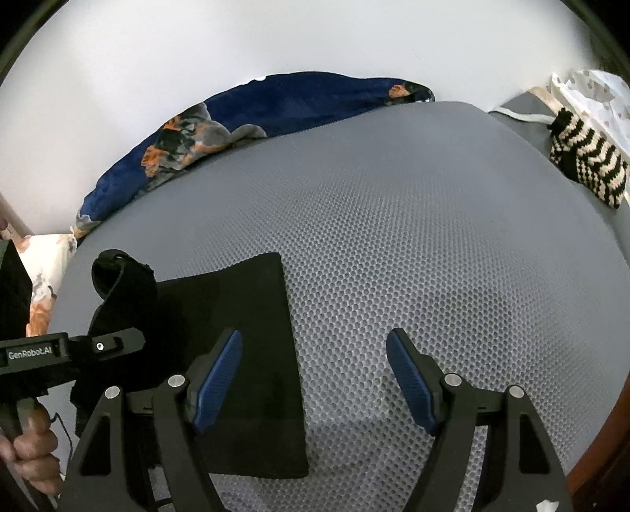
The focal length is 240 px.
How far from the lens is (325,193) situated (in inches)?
11.47

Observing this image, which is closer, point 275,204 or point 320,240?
point 320,240

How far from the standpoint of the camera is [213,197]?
356 mm

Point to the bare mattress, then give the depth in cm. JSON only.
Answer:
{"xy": [433, 236], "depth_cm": 22.0}

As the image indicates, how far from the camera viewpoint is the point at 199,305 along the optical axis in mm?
235

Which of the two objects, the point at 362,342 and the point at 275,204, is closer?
the point at 362,342

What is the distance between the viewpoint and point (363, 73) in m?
0.410

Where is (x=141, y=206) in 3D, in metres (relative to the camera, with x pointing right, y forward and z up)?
(-0.391, 0.440, 0.137)

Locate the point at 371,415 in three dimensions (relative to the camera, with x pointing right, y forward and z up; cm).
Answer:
(4.2, 15.0, -10.8)

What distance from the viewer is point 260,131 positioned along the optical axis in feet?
1.354

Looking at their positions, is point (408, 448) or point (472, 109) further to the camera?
point (472, 109)

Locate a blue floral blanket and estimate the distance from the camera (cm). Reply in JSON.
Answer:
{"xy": [256, 110], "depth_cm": 38.1}

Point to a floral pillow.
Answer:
(43, 272)

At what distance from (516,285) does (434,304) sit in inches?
3.54

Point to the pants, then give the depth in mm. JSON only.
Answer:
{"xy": [252, 327], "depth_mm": 208}

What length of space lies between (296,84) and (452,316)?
474 millimetres

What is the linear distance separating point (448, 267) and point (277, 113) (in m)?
0.394

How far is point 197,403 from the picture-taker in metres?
0.065

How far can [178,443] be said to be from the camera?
0.152ft

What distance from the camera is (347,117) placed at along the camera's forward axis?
1.344 feet

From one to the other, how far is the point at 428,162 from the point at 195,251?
13.15 inches
